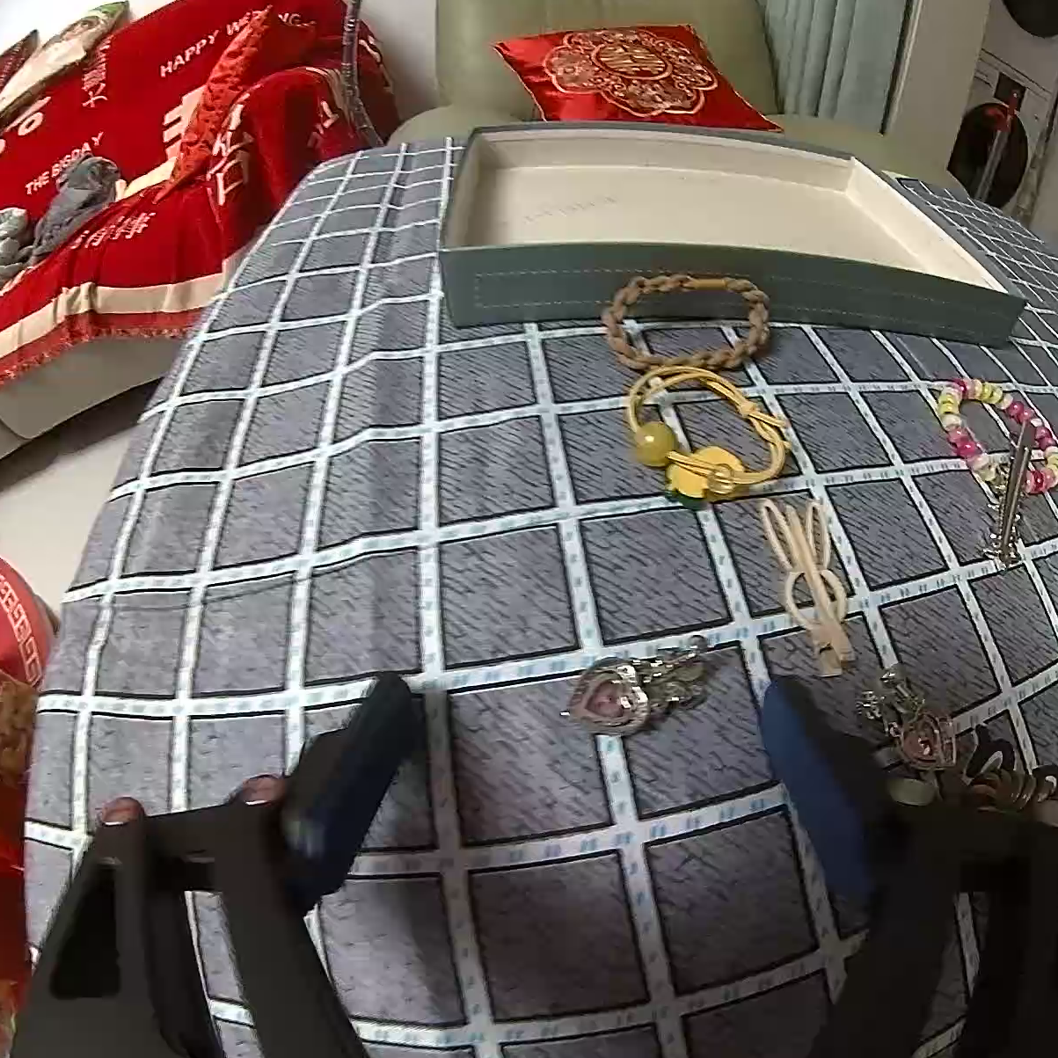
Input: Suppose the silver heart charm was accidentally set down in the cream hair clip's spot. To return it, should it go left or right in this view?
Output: left
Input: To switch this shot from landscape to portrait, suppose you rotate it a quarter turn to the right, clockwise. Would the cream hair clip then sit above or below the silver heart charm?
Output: below
